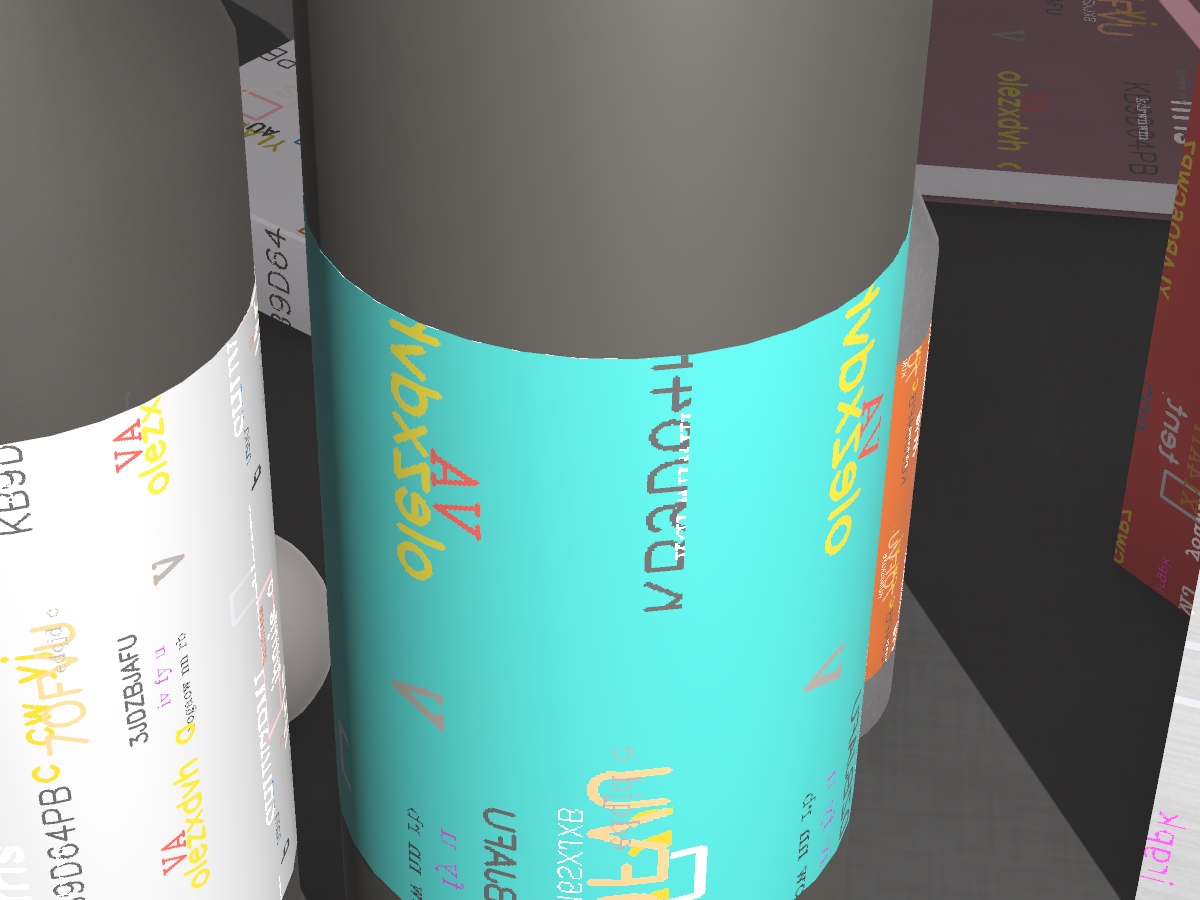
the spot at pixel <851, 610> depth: 0.396m.
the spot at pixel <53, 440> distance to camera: 0.335m.
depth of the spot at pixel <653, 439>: 0.350m.
